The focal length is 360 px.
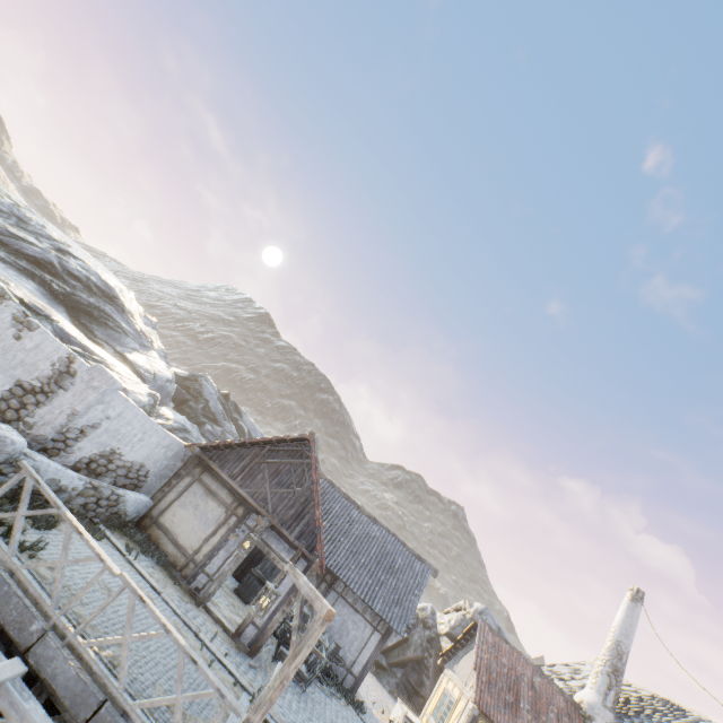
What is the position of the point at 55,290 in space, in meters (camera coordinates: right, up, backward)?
(-16.05, 3.71, -18.98)

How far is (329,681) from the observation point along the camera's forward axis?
14.2 m

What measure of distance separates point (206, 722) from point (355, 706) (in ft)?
32.5

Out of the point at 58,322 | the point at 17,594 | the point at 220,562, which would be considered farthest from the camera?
the point at 58,322

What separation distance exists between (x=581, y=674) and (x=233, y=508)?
78.9 ft

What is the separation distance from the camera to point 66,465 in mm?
9336

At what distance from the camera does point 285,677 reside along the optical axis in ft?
19.0

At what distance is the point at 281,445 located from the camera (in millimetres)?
13141

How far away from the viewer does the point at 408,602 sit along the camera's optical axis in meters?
16.0

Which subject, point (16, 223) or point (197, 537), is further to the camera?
point (16, 223)

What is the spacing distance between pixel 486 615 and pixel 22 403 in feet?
93.1

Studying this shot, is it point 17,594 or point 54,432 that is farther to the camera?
point 54,432

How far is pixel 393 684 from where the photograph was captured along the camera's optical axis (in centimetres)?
2127

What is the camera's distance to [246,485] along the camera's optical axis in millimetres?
12453

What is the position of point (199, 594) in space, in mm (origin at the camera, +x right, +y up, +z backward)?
(-5017, -7219, -11188)

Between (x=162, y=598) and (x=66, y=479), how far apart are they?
13.0 ft

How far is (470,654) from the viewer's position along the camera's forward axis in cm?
1744

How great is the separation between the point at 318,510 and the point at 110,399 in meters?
6.78

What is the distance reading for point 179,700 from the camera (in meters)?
5.58

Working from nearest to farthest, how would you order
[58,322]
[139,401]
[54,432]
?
[54,432] → [139,401] → [58,322]

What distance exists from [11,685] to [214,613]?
22.4 ft

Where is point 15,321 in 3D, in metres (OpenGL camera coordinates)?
(-9.11, 1.06, -9.52)

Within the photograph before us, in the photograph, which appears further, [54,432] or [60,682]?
[54,432]
